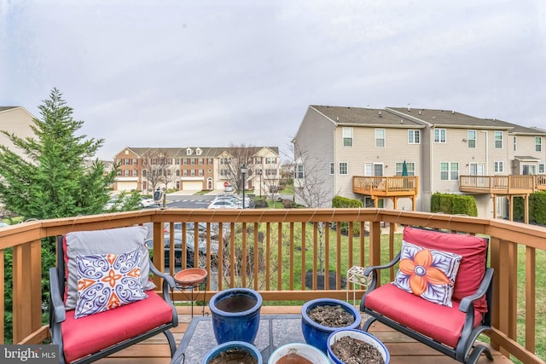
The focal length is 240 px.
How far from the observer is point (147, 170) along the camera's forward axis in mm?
24016

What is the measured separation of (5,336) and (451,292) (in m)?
4.18

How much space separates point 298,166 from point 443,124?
347 inches

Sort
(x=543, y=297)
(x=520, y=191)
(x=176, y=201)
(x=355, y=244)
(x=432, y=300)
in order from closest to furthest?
(x=432, y=300) < (x=543, y=297) < (x=355, y=244) < (x=520, y=191) < (x=176, y=201)

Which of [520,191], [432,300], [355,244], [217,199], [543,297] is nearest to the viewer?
[432,300]

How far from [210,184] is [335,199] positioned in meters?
25.3

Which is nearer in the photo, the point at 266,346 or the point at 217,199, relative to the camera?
the point at 266,346

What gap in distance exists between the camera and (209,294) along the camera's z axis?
2.55 meters

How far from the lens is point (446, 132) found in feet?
46.3

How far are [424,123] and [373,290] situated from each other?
1513 centimetres

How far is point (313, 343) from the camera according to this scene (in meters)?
1.04

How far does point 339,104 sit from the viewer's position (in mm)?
16750

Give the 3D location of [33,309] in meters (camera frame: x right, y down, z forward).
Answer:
(-1.88, 1.00, 1.87)

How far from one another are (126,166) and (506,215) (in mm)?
37482

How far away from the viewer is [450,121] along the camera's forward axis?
1462cm

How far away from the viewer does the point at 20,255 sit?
179 centimetres

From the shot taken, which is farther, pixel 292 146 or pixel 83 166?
pixel 292 146

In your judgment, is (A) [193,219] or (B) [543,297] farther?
(B) [543,297]

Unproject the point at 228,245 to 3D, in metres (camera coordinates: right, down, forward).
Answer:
(-0.91, 1.29, 4.88)

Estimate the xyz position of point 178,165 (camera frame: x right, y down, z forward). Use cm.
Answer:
(-1311, -225, 3319)

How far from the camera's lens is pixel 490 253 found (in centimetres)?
196

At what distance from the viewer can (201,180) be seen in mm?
34031

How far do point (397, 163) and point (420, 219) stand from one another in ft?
43.3
